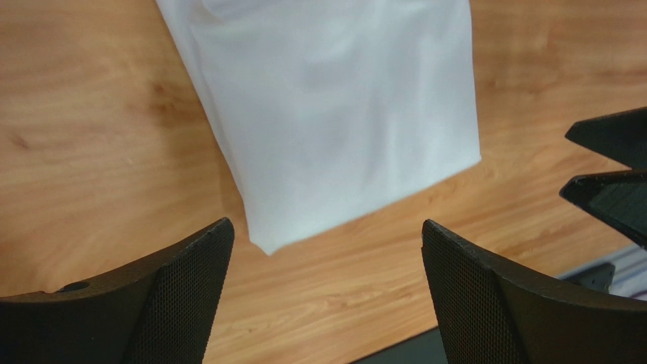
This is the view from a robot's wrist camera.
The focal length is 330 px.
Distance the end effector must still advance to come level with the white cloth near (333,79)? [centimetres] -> ~11.9 centimetres.
